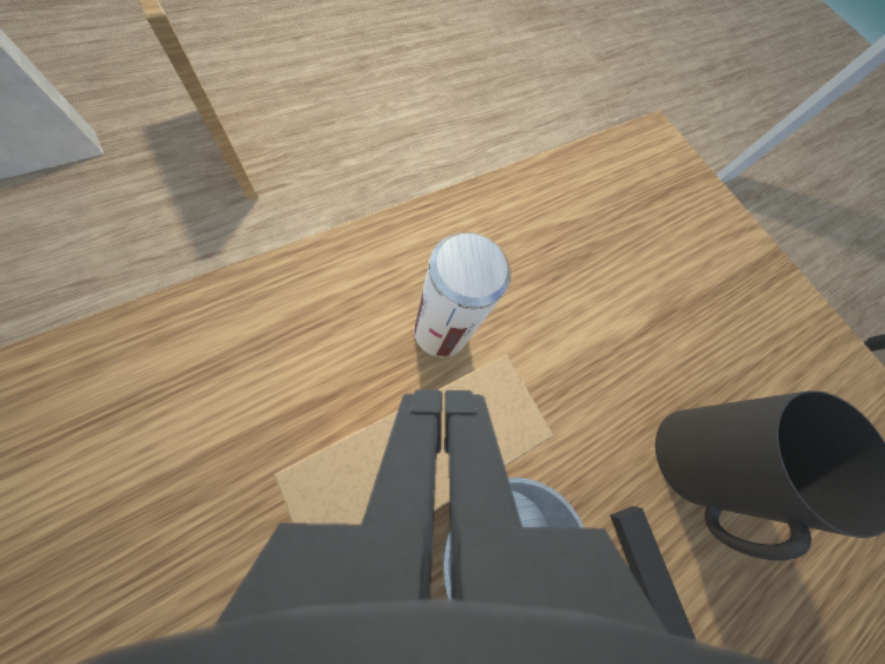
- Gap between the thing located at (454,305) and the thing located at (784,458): 0.208m
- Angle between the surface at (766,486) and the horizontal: 89 degrees
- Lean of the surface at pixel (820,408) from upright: 1 degree
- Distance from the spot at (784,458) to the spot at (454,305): 0.335m
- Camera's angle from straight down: 21 degrees
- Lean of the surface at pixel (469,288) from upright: 89 degrees
